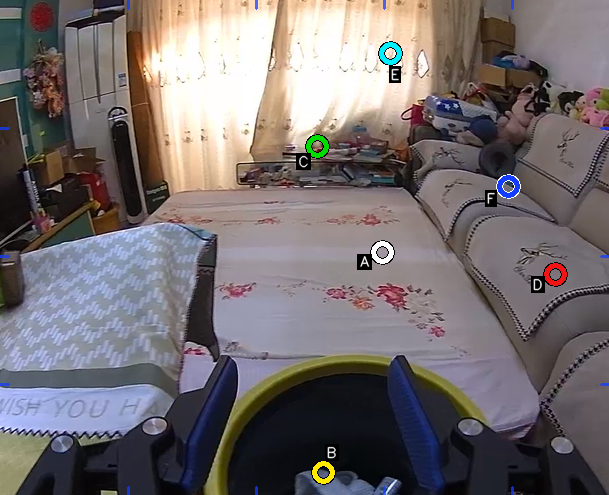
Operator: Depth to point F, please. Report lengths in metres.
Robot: The camera is 1.56 m from point F.
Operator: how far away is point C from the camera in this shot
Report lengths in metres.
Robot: Estimated at 2.66 m.
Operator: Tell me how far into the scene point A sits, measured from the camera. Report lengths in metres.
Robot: It's roughly 1.50 m from the lens.
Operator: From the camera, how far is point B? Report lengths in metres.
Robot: It's 0.30 m away.
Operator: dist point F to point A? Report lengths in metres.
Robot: My estimate is 0.86 m.
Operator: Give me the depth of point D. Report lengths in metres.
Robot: That's 0.76 m.
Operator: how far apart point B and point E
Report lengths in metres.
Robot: That's roughly 2.80 m.
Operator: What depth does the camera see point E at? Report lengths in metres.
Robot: Approximately 2.29 m.
